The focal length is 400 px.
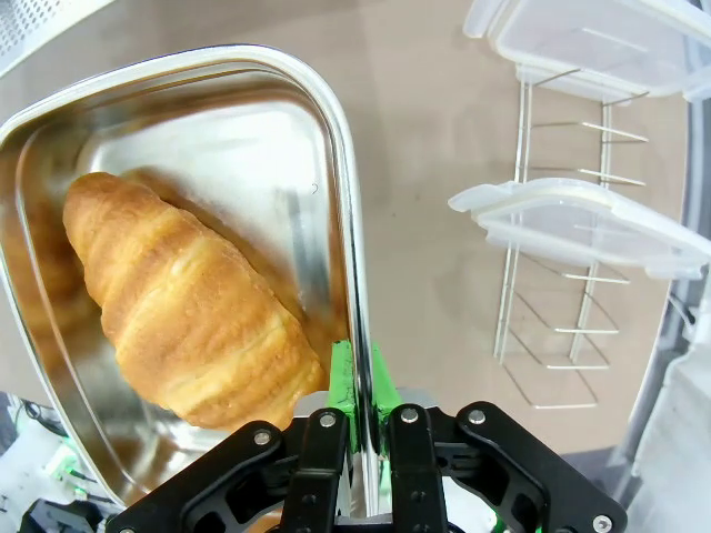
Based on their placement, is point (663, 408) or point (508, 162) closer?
point (508, 162)

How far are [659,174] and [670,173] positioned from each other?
0.02m

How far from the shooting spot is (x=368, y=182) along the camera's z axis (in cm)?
35.0

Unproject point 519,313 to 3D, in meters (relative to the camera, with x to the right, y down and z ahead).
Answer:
(0.161, 0.037, 0.379)

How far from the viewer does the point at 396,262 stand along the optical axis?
37.0cm

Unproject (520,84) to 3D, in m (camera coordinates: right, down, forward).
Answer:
(0.148, -0.173, 0.317)

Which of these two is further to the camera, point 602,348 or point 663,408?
point 663,408

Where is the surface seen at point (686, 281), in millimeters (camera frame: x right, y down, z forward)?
(1280, 21, 1198)

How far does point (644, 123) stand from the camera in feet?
1.03

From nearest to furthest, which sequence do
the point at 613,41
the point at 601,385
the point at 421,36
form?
the point at 613,41, the point at 421,36, the point at 601,385

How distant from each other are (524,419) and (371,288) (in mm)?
235

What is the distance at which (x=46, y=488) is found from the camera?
55.4cm

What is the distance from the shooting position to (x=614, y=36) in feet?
0.69

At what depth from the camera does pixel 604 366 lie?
39.1 centimetres

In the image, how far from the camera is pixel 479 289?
0.37 m

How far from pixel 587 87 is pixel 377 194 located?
0.23 metres

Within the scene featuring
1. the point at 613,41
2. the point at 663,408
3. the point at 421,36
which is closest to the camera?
the point at 613,41

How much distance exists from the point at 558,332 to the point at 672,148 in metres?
0.24

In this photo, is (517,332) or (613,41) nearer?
(613,41)

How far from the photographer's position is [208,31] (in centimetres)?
31.4

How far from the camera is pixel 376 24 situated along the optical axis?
309 millimetres

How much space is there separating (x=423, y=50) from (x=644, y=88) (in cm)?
21.3

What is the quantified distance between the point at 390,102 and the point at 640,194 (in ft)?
0.88
